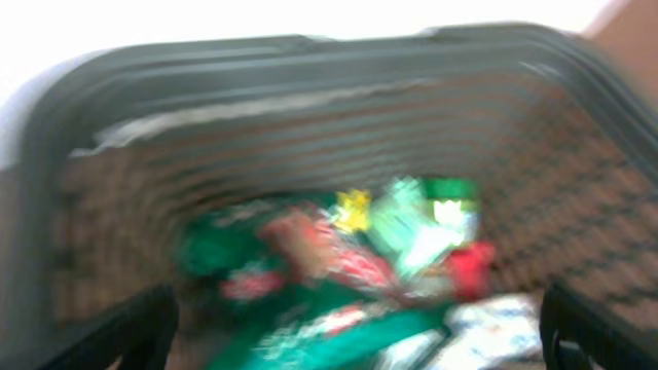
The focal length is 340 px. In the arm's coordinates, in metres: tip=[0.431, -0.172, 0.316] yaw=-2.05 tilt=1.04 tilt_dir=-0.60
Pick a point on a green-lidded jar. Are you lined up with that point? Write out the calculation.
Green-lidded jar: pixel (450, 193)
Where the gripper would land if lowered straight down: (285, 354)
Offset right in the picture ≈ 0.197 m
Offset up in the picture ≈ 0.194 m
Picture right, in the arm's axes = (cos(yaw), sin(yaw)) = (cos(-2.05), sin(-2.05)) = (-0.461, -0.887)
Picture up, in the arm's axes = (-sin(yaw), cos(yaw)) = (0.887, -0.461)
Move = offset right × picture right + offset up × picture up = 0.197 × (-0.461, -0.887) + 0.194 × (0.887, -0.461) = (0.081, -0.264) m
New position = tip + move = (0.431, -0.172) + (0.081, -0.264) = (0.512, -0.436) m
Length of the move = √(0.081² + (-0.264)²) = 0.276 m
Lined up (within 0.02 m)? 0.276 ≥ 0.02, so no
